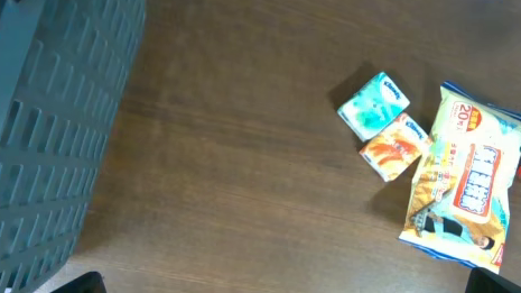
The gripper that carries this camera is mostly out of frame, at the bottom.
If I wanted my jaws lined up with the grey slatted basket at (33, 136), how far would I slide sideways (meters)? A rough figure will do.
Around 0.16 m to the left.
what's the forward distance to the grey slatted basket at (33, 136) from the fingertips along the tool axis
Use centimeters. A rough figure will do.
Approximately 14 cm.
